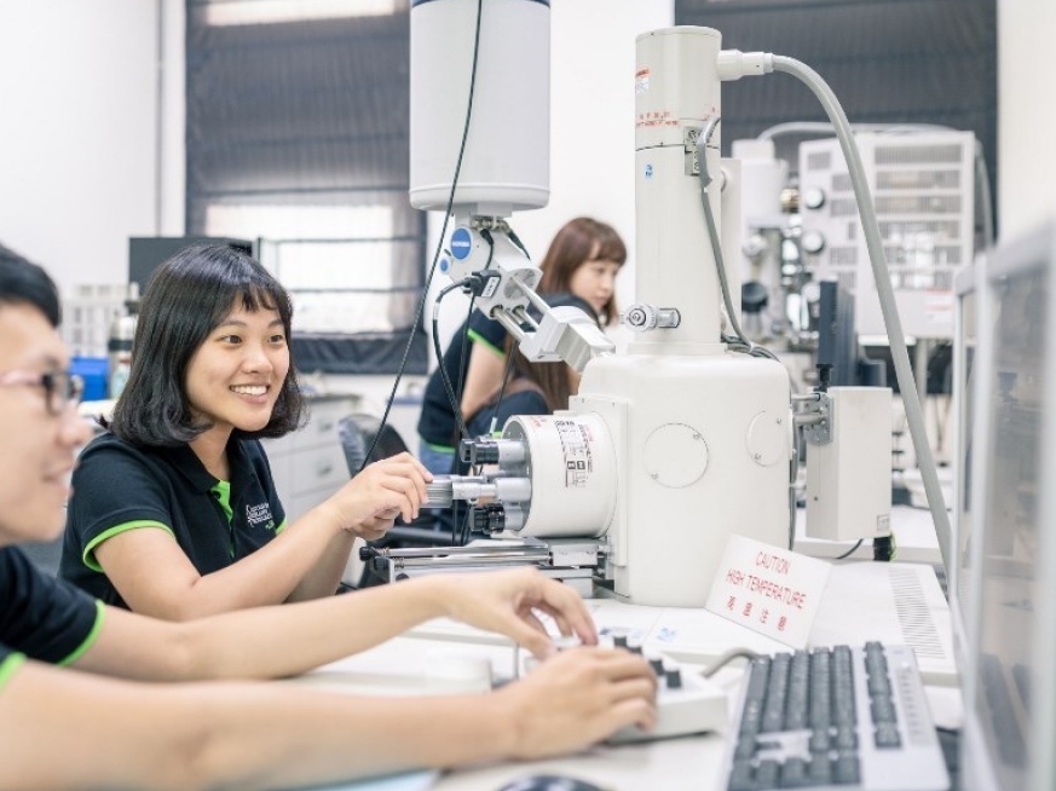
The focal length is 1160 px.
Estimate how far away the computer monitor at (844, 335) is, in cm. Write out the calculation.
Endpoints: (842, 279), (842, 386)
Physical size ≈ 18.5 cm
Size in pixels = 386 − 279 = 107 px
Depth = focal length × physical size ÷ size in pixels = 1160 × 18.5 ÷ 107 = 200.6 cm
